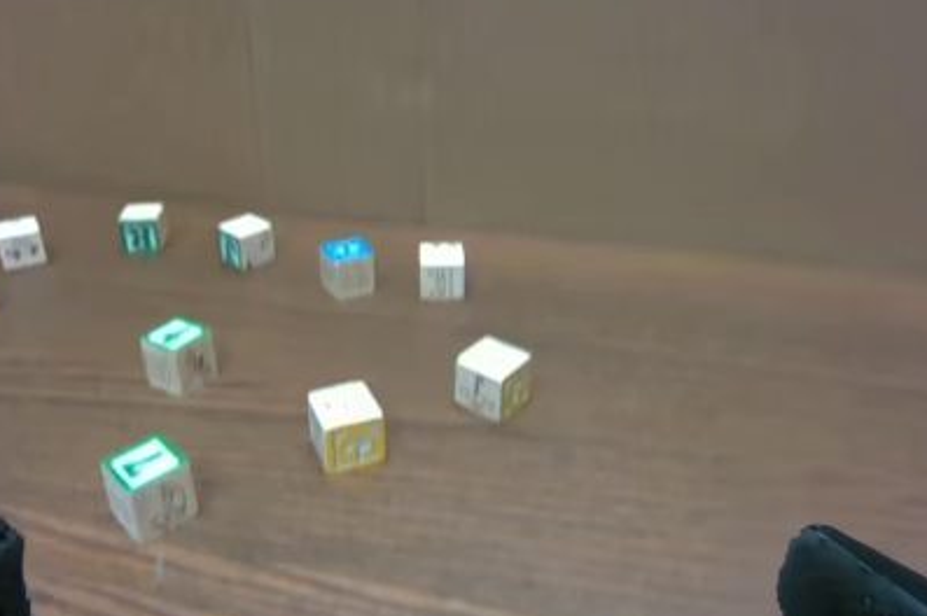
- end effector tip to the teal-lettered cube at 143,472 distance (cm): 27
